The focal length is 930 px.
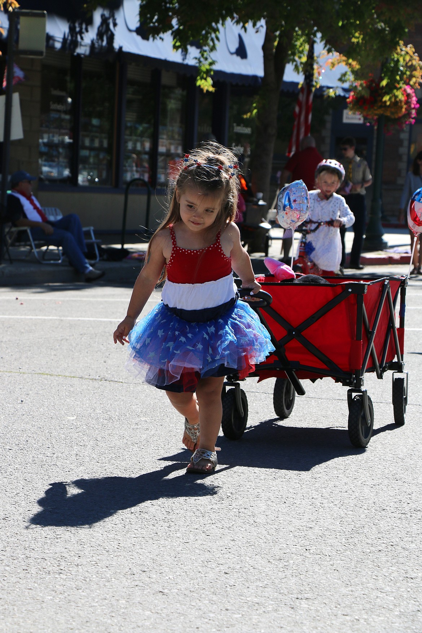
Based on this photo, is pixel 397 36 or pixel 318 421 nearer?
pixel 318 421

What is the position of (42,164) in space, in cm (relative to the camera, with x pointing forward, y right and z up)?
(1848, -335, 302)

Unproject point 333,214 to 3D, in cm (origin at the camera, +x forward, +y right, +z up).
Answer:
(795, 105, 87)

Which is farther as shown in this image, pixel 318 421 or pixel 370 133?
pixel 370 133

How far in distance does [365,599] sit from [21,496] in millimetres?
1719

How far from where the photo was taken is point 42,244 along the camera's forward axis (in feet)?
48.3

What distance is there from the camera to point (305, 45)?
18.8 metres

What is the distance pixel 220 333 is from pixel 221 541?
1.17 meters

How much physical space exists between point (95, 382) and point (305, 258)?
95.0 inches

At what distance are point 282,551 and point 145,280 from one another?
1.67 metres

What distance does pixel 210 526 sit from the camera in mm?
3873

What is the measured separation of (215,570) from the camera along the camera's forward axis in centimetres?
340

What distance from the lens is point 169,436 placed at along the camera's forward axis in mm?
5352

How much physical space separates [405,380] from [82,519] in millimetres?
2538

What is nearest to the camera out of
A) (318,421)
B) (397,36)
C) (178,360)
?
(178,360)

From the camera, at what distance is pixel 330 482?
14.8 ft

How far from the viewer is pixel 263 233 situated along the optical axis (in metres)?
16.3

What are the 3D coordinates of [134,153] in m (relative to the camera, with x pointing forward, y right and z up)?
(20.75, -1.71, 3.63)

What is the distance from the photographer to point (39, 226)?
13.2 m

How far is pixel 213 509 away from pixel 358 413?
50.9 inches

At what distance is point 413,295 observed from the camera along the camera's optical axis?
39.8 ft

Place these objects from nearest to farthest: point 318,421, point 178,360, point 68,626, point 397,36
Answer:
point 68,626
point 178,360
point 318,421
point 397,36

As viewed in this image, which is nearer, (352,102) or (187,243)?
(187,243)
